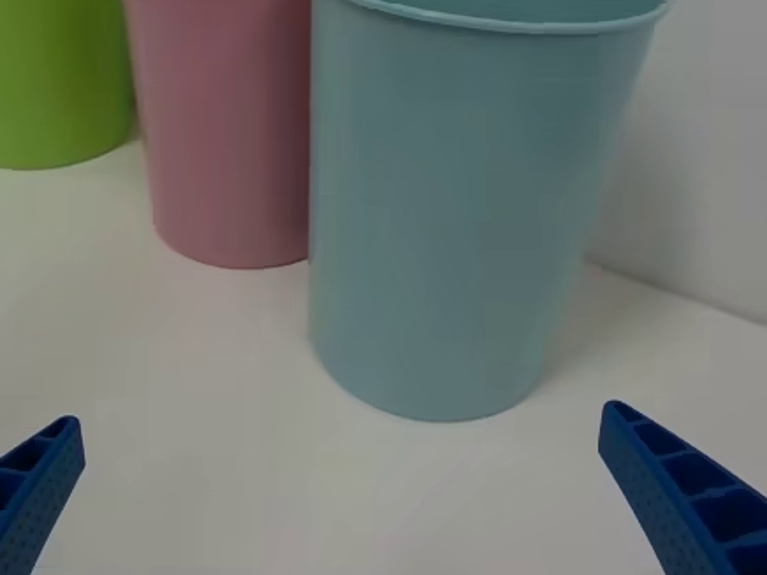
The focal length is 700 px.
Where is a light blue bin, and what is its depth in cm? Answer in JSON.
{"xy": [463, 136], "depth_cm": 28.3}
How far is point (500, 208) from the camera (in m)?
0.303
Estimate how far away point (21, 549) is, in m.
0.109
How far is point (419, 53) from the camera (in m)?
0.268
